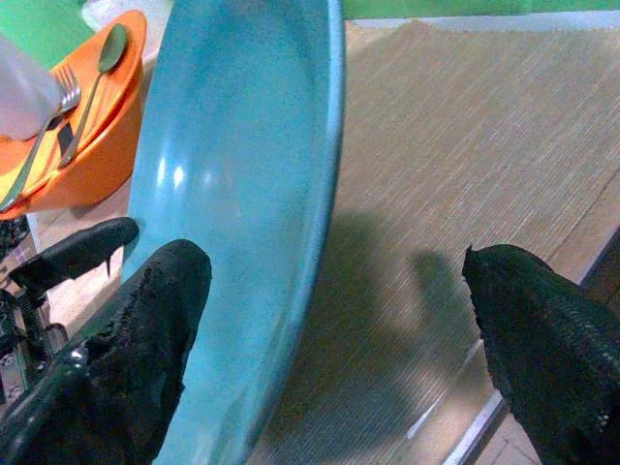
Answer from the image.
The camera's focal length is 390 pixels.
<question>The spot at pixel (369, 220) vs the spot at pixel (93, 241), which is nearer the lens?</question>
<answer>The spot at pixel (369, 220).</answer>
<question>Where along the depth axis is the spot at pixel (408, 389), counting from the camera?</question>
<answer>0.132 m.</answer>
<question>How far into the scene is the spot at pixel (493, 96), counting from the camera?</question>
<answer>0.182 m.</answer>
